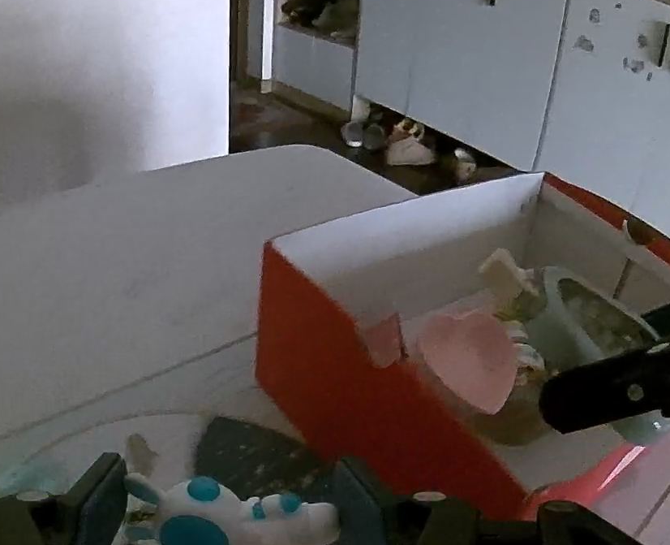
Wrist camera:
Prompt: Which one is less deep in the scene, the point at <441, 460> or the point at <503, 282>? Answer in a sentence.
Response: Of the point at <441, 460> and the point at <503, 282>, the shallower in depth is the point at <503, 282>.

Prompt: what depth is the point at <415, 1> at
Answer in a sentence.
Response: The estimated depth of the point at <415, 1> from the camera is 2.23m.

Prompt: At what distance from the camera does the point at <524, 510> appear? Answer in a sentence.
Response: The distance between the camera and the point at <524, 510> comes out to 0.22m.

